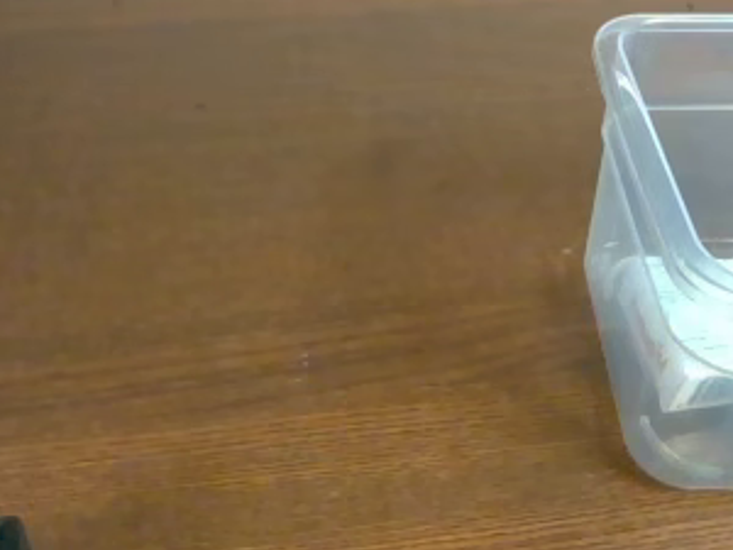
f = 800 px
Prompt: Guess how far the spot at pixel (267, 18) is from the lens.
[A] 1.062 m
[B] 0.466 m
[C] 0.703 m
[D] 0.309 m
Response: [B]

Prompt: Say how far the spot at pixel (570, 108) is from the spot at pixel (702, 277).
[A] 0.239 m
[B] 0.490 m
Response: [A]

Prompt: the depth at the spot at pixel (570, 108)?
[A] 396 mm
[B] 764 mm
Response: [A]

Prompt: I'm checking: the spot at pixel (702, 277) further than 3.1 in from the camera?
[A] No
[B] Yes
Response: [B]

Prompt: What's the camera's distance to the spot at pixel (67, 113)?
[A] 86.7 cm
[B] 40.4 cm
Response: [B]

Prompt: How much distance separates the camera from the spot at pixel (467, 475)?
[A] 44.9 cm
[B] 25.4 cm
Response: [B]

